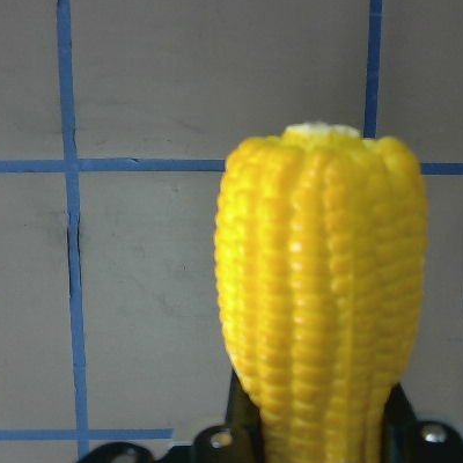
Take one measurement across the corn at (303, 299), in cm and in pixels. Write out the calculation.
True span ≈ 4.9 cm
Endpoints: (217, 299), (421, 299)
Span in the image = 421 - 217 = 204 px
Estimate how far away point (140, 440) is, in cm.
47.1
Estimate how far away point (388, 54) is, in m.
0.425
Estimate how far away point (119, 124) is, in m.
0.423
